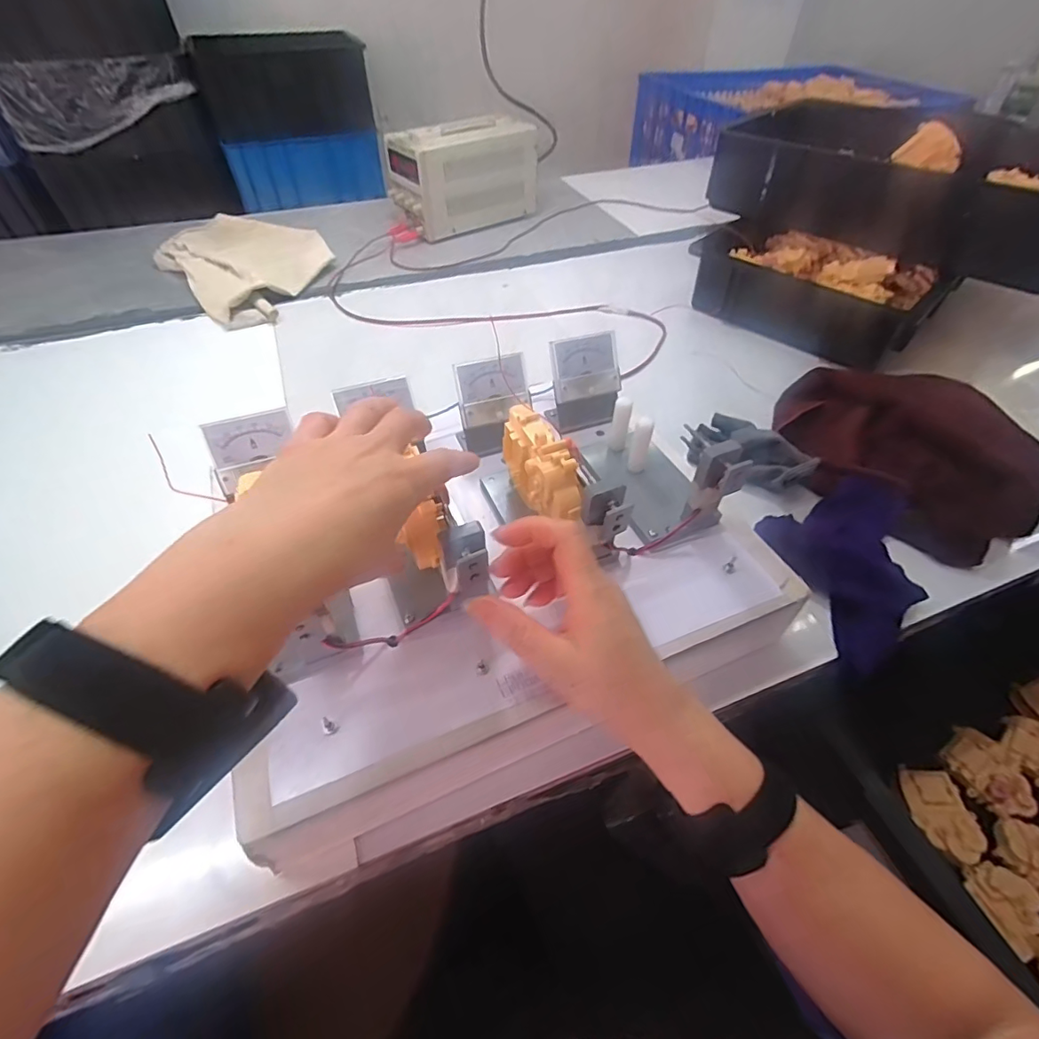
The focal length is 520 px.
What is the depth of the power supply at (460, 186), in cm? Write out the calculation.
Edge pixels: (387, 179), (536, 179)
Real size ~ 28.6 cm
Apparent size = 536 - 387 = 149 px
Depth = focal length * real size / apparent size = 520 * 28.6 / 149 = 99.8 cm
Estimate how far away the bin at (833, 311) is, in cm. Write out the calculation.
Edge pixels: (689, 248), (932, 315)
Real size ~ 37.4 cm
Apparent size = sqrt((932 - 689)**2 + (315 - 248)**2) = 252 px
Depth = focal length * real size / apparent size = 520 * 37.4 / 252 = 77.2 cm
